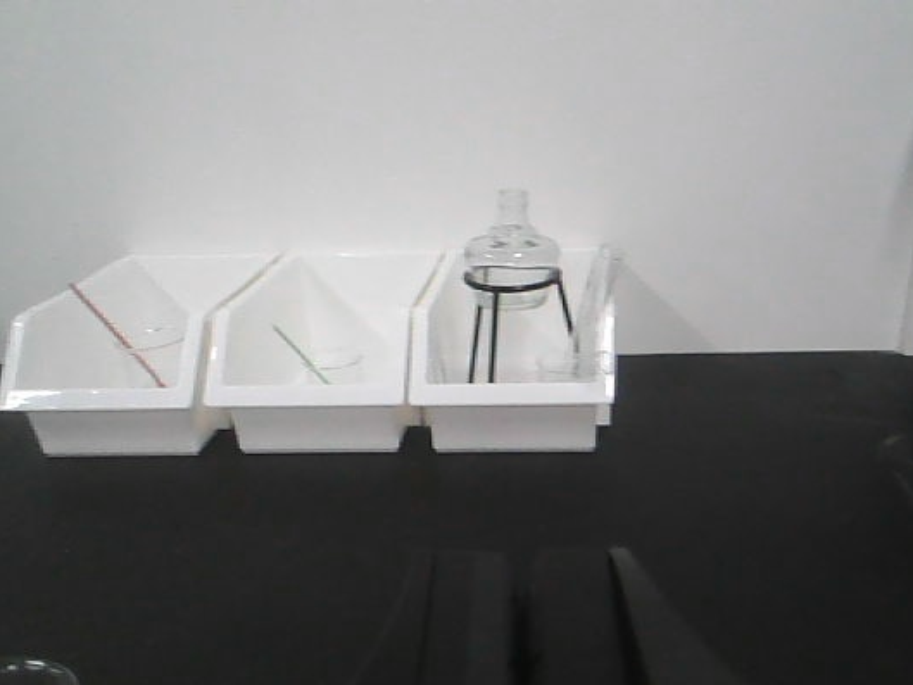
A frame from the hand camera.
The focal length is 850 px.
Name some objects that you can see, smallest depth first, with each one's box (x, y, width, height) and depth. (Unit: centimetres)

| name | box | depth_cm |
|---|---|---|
| white plastic bin | [409, 248, 211, 204] | 62.6 |
| clear glass flask | [464, 190, 97, 121] | 66.3 |
| white plastic bin | [205, 252, 237, 200] | 80.4 |

